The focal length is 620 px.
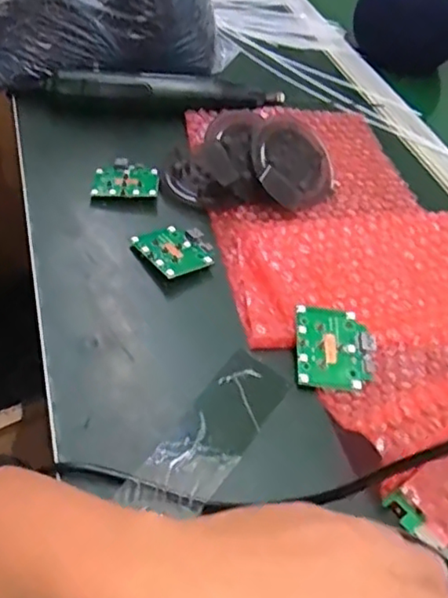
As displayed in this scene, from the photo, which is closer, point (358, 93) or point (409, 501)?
point (409, 501)

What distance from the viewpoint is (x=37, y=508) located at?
0.952 feet

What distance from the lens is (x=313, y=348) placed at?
45.1 centimetres

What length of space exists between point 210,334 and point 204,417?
70mm

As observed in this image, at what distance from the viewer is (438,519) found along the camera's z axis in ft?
1.254

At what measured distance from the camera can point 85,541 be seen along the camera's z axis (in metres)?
0.270

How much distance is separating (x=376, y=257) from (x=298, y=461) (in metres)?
0.180

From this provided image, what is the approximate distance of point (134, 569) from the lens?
0.830 ft

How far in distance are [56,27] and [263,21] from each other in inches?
13.17

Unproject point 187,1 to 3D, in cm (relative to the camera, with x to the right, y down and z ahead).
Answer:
(-3.7, -30.7, 61.4)

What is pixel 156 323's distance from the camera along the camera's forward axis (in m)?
0.464

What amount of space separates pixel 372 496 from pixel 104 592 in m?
0.196

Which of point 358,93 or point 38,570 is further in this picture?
point 358,93

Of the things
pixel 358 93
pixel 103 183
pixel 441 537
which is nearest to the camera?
pixel 441 537

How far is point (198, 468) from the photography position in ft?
1.284

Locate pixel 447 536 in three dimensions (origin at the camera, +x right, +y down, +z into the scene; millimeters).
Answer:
(122, 130, 379)

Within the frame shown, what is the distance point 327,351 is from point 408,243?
0.417 ft

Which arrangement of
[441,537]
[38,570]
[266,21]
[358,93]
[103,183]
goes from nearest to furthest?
[38,570] < [441,537] < [103,183] < [358,93] < [266,21]

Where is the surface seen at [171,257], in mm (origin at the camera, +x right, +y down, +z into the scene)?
(-42, -33, 490)

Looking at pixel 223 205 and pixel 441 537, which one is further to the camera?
pixel 223 205

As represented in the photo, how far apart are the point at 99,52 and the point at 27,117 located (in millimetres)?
100

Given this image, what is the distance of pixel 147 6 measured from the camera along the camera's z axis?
57.5 centimetres

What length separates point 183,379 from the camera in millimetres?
434
